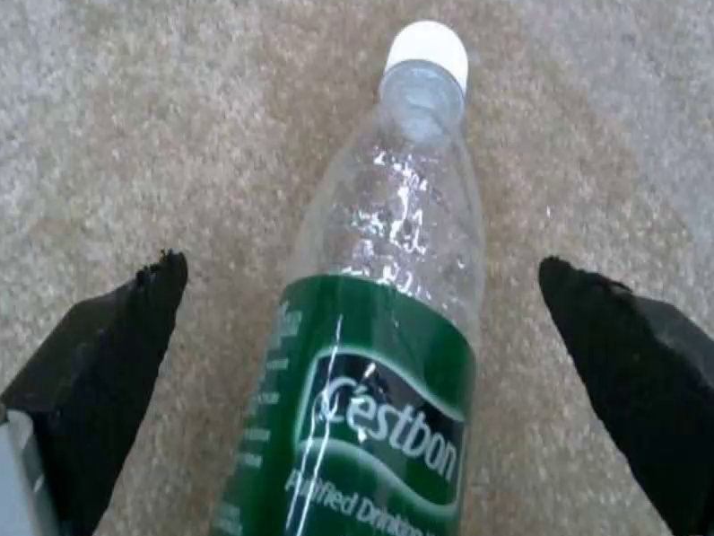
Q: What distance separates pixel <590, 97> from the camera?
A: 23.5 cm.
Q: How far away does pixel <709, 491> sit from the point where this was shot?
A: 7.9 cm.
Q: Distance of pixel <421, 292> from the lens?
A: 10.8 cm.
